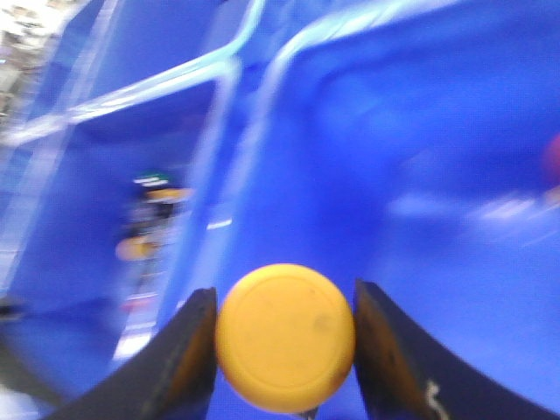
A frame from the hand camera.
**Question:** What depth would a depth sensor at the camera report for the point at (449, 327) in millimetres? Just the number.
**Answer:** 295

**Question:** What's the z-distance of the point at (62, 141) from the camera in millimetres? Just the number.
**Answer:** 638

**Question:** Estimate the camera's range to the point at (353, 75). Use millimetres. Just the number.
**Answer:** 270

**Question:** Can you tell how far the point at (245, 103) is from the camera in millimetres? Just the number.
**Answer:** 336

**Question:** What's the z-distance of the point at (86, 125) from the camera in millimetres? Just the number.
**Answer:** 572

